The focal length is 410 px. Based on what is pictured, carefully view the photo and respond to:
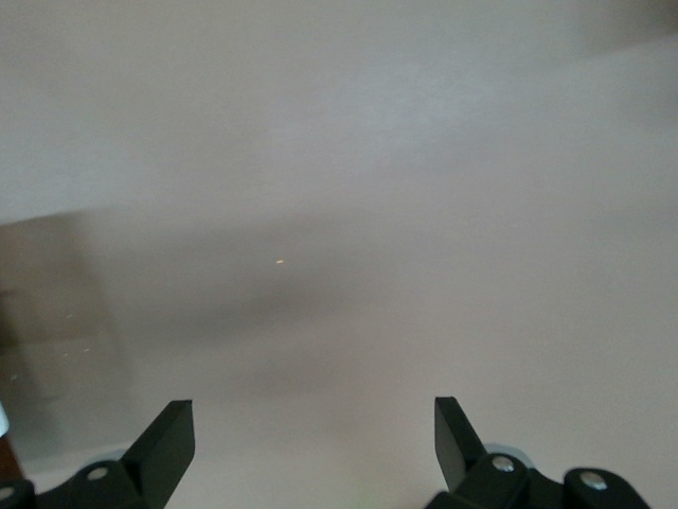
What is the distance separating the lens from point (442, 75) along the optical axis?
487 mm

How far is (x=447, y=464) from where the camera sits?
131 millimetres

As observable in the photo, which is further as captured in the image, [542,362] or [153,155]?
[542,362]

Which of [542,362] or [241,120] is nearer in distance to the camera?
[241,120]

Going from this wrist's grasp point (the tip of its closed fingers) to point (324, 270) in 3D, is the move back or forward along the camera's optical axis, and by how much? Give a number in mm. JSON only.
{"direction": "forward", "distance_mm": 382}

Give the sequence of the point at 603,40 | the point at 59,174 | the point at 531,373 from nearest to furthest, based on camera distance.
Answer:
the point at 603,40 → the point at 59,174 → the point at 531,373

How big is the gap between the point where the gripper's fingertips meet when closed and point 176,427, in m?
0.052

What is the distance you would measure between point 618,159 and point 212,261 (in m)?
0.532

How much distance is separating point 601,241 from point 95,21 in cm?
68.2

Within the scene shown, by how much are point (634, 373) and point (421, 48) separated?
20.57 inches

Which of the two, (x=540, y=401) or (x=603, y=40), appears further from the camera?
(x=540, y=401)

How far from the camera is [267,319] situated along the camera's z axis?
56.4cm

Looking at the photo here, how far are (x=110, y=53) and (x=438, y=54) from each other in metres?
0.394

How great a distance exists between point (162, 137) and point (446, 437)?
0.503 metres

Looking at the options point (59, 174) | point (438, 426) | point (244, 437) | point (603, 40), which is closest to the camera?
point (438, 426)

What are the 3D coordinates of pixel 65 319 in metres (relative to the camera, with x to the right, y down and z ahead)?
(-0.390, 0.090, 0.573)

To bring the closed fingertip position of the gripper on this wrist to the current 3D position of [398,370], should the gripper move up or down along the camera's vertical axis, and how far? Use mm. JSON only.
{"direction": "down", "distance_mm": 101}

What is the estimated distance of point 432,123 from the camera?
0.500m

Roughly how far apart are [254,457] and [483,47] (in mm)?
639

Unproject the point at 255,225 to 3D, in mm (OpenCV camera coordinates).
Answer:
(-112, -40, 534)

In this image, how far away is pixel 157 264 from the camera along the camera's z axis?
551 mm

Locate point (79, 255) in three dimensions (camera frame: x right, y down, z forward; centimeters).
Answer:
(-35.5, -0.2, 55.1)

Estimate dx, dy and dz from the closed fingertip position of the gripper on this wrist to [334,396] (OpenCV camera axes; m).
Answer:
(0.000, 0.141, 0.423)

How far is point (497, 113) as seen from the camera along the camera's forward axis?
1.622 ft

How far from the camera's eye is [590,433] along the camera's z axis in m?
0.588

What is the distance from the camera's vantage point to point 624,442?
0.590 meters

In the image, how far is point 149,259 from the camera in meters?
0.549
